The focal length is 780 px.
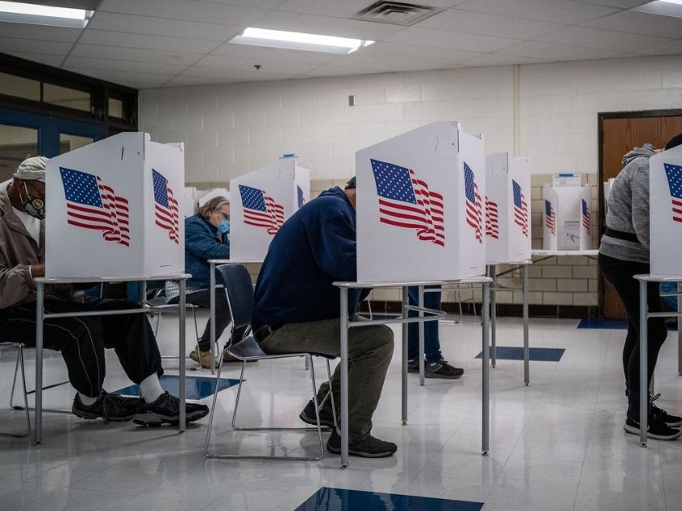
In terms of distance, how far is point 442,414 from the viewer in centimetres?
340

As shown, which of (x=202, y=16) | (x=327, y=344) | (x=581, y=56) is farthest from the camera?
(x=581, y=56)

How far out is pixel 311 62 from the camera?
708 cm

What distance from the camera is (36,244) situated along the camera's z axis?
3137mm

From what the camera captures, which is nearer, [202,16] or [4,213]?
[4,213]

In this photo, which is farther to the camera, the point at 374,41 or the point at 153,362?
the point at 374,41

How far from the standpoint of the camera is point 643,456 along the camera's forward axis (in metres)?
2.76

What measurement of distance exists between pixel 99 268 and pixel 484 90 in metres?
5.22

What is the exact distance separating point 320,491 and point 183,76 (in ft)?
19.8

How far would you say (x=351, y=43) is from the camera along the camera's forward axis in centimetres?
660

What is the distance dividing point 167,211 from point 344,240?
833mm

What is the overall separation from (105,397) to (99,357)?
0.26 meters

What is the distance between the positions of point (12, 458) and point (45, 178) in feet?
3.53

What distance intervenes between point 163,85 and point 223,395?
16.8ft

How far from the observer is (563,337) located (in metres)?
5.89

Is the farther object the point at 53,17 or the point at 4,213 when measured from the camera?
the point at 53,17

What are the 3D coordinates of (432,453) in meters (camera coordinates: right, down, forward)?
(0.33, 0.71, 2.80)

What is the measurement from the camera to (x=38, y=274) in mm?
2982

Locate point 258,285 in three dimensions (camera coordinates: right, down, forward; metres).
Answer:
(-0.30, 0.11, 2.84)

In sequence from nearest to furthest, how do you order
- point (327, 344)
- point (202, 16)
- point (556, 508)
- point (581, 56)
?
point (556, 508) → point (327, 344) → point (202, 16) → point (581, 56)

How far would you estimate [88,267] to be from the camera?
2.90 m

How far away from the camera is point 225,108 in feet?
26.7

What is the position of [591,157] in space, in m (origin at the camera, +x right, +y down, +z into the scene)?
(2.27, -0.89, 7.09)
